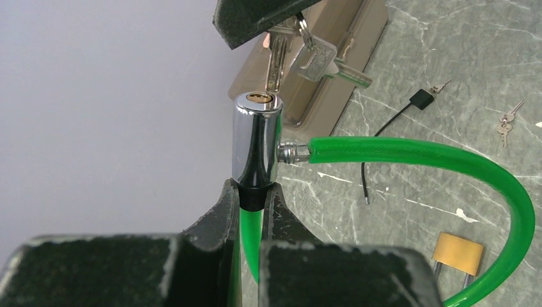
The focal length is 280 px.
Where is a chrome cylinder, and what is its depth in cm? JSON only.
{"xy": [258, 105], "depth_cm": 11.1}
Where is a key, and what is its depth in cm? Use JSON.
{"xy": [505, 127], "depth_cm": 44.3}
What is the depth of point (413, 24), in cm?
66.4
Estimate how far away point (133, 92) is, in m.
0.639
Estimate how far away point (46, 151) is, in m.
0.566
